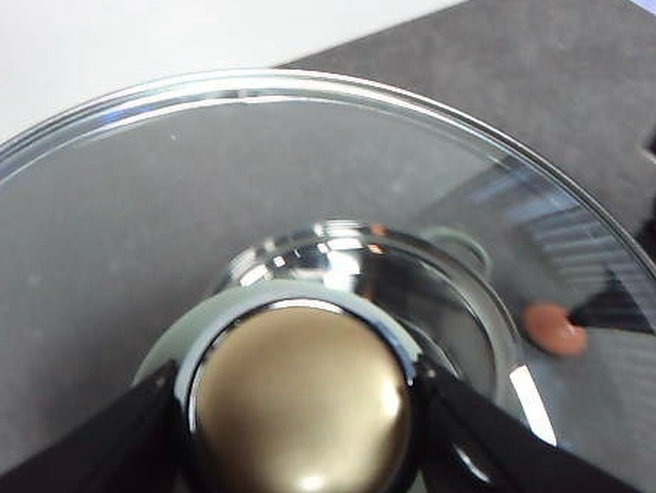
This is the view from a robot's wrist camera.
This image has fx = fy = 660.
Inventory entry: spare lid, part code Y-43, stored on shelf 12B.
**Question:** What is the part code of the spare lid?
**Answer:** The part code of the spare lid is Y-43.

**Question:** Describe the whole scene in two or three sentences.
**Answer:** A round, clear lid with a shiny metal rim fills most of the view, with a gold-topped knob near the bottom between dark gripper parts. A grey surface lies beneath it, with a white area at the upper left. On the right, a small orange object can be seen through the lid.

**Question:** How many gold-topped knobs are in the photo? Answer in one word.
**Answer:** One

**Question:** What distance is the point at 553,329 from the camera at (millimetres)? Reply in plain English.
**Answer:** Looks like 623 millimetres.

